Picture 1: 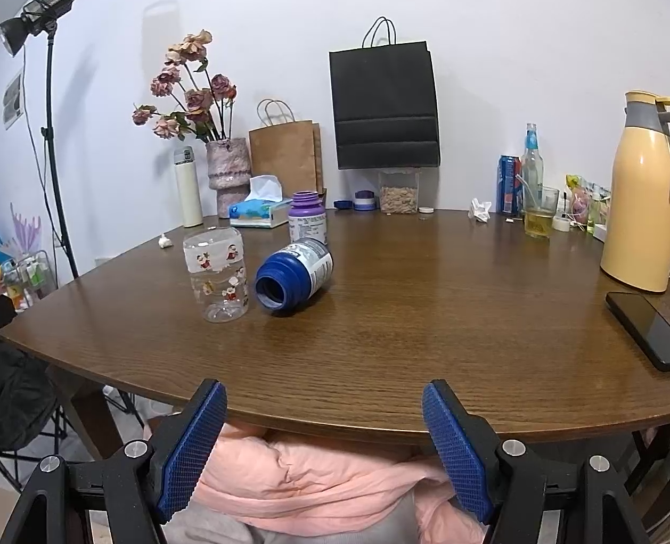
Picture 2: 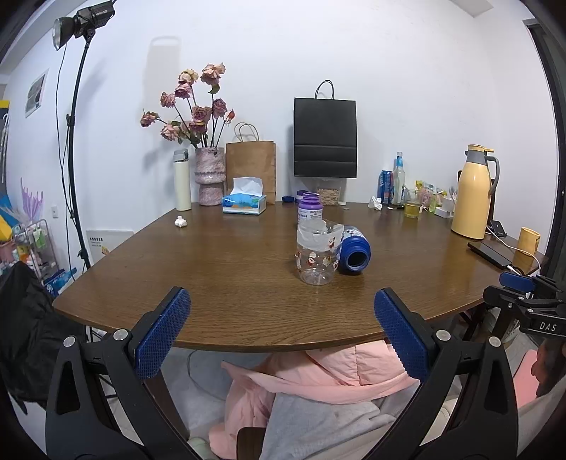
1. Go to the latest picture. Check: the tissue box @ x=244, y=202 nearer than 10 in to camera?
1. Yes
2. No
2
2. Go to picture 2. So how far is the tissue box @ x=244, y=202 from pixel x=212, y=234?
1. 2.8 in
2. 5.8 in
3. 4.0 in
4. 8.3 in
4
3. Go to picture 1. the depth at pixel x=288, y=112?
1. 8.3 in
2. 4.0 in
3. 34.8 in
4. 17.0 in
3
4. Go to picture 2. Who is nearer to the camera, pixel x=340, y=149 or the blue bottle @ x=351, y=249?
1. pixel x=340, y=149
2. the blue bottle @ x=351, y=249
2
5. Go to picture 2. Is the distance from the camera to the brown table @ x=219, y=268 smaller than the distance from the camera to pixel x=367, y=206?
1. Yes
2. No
1
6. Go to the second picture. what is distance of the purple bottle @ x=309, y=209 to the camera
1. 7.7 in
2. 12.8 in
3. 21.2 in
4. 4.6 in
3
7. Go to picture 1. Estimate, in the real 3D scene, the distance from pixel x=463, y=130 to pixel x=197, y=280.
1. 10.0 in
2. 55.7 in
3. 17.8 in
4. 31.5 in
4
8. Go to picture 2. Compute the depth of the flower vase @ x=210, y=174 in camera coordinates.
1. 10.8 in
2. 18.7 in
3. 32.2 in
3
